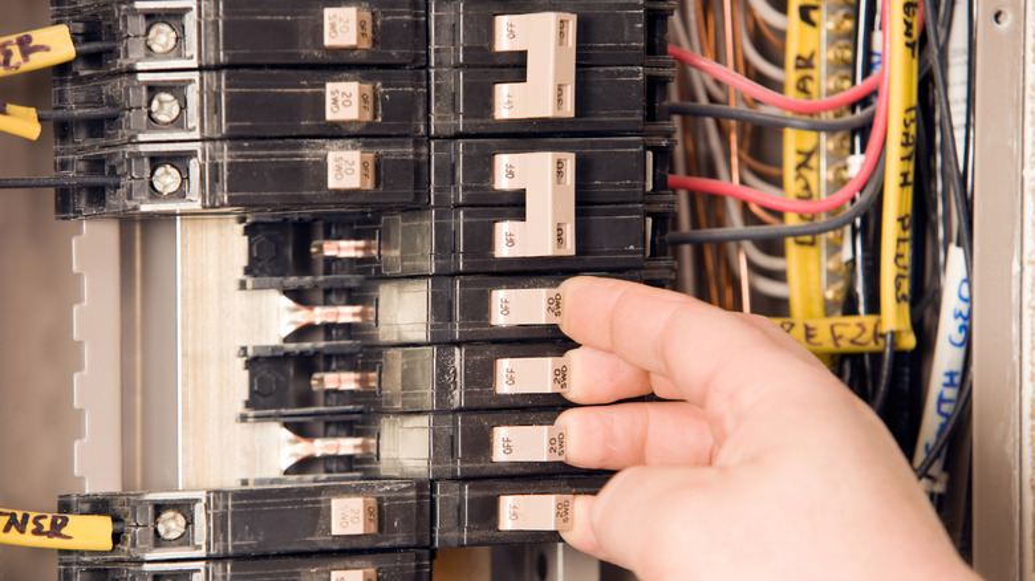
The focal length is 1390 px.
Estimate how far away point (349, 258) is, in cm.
50.6
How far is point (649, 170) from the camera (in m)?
0.49
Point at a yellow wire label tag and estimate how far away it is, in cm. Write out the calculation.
Position in the image: (844, 333)
Edges: (772, 320), (916, 340)
Size in the image = √((916 − 772)² + (340 − 320)²) = 145 px
Physical size ≈ 5.5 cm
Distance from the camera = focal length × physical size ÷ size in the image = 1390 × 5.5 ÷ 145 = 52.7 cm
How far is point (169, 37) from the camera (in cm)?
46.6
